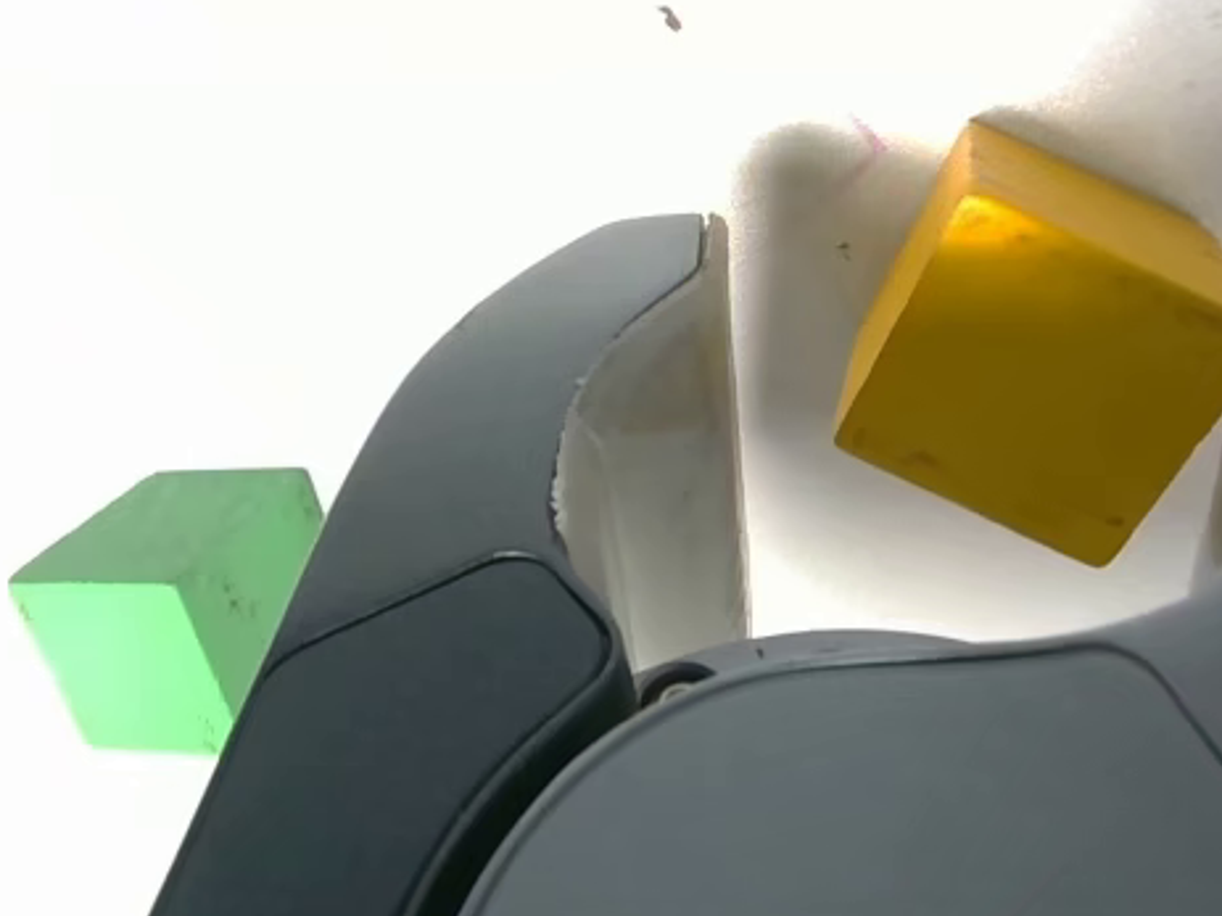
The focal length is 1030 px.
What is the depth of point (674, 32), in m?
0.15
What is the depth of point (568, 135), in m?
0.16
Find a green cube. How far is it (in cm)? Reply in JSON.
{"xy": [154, 605], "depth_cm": 18.0}
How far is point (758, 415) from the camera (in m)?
0.17
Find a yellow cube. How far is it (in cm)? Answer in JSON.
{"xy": [1057, 333], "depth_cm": 11.7}
